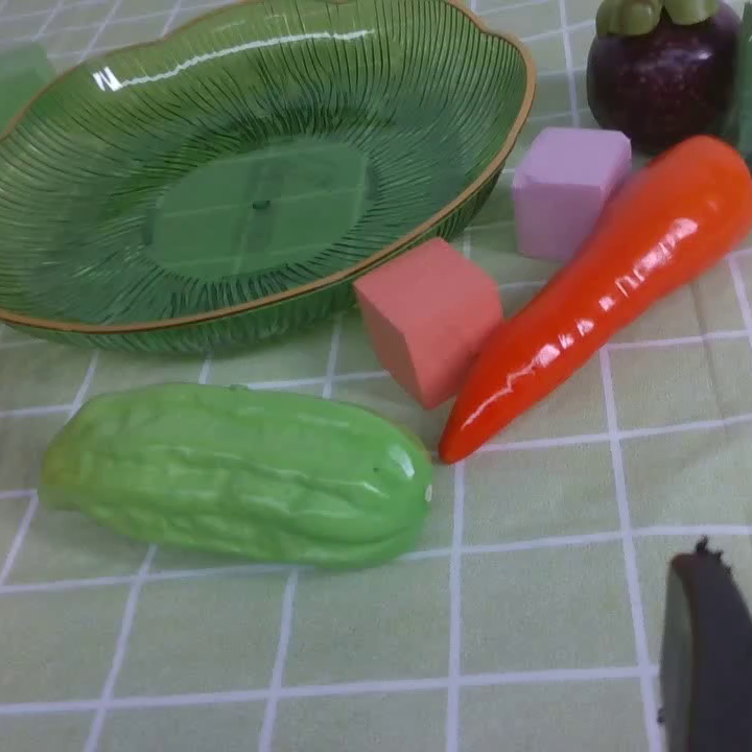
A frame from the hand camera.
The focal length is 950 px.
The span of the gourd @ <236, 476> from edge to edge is 4.7 centimetres.
